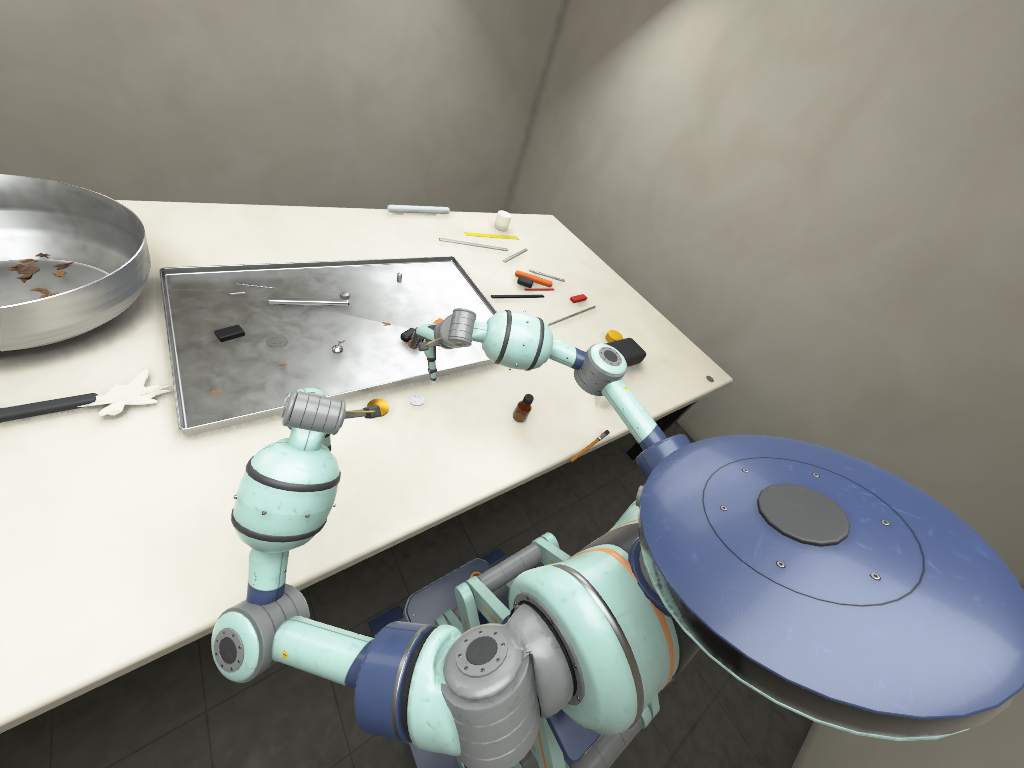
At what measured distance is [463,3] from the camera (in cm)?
217.7

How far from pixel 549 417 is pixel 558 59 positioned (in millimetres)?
2815

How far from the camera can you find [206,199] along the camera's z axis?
7.299 feet

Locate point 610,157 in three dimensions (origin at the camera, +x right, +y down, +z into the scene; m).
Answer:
(0.658, -1.514, 2.433)

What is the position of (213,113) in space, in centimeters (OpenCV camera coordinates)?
(-161.6, -146.5, 197.1)

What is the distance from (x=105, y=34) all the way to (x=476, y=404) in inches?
94.52

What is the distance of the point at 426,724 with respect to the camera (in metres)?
0.368

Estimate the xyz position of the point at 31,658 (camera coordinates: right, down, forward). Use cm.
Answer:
(-70.5, 40.3, 53.4)

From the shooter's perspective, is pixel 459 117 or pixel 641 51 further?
pixel 459 117

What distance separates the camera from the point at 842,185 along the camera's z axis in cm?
157.2

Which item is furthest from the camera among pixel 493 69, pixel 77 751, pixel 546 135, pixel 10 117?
pixel 546 135

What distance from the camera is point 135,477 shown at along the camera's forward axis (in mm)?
720

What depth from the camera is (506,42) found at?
8.005 feet

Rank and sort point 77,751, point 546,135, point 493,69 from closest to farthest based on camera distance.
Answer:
point 77,751, point 493,69, point 546,135

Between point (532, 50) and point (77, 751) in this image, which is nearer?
point (77, 751)

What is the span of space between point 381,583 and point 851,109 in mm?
2664

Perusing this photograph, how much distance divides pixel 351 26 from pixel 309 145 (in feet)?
2.211

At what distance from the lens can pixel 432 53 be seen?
2276 millimetres

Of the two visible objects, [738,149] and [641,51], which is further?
[641,51]

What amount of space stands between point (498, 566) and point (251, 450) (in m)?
0.612

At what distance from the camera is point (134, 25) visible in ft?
5.379

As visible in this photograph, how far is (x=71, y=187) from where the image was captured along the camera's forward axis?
0.947m

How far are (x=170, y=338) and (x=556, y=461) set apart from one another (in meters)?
1.051
